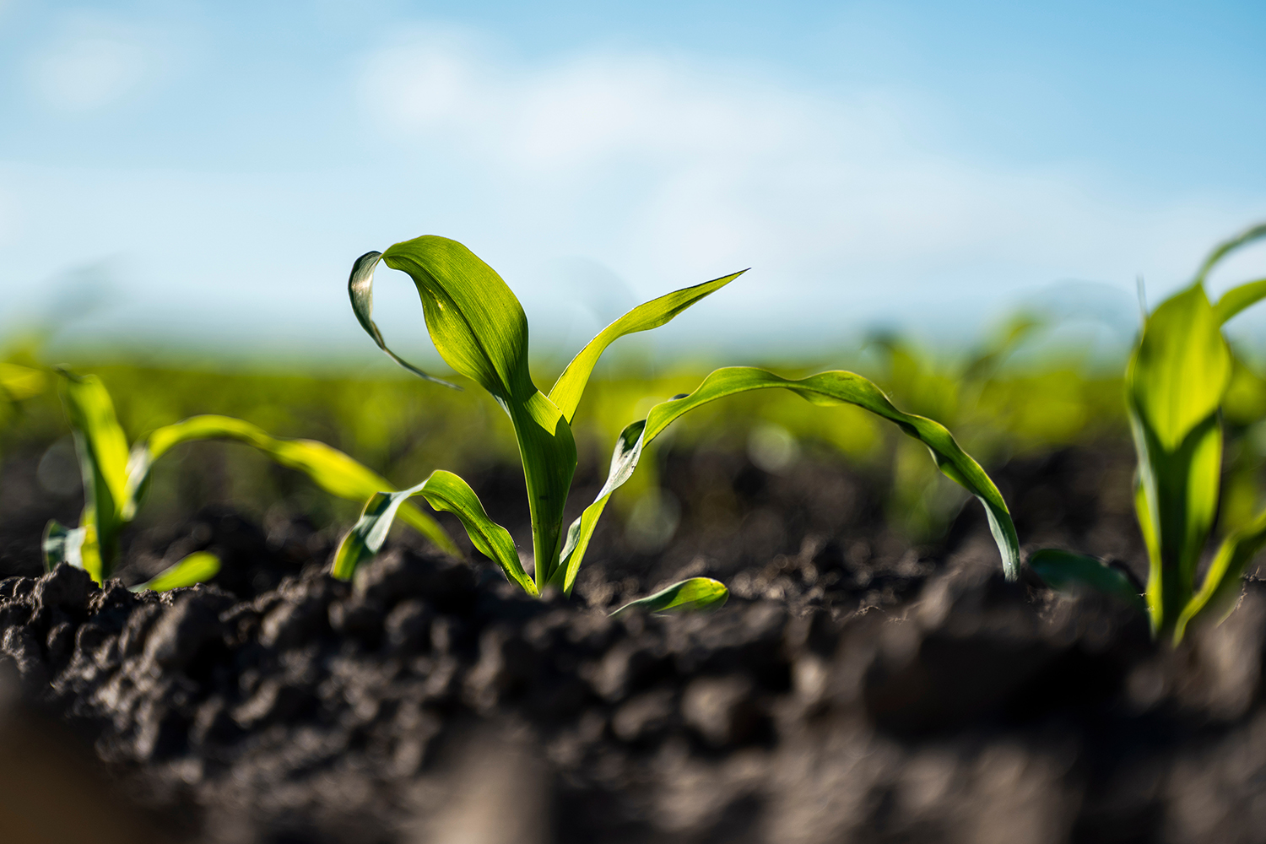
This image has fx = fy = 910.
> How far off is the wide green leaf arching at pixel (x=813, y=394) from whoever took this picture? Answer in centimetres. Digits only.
25.4
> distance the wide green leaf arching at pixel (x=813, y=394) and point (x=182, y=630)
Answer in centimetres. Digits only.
17.0
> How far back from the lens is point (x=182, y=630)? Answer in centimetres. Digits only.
20.8
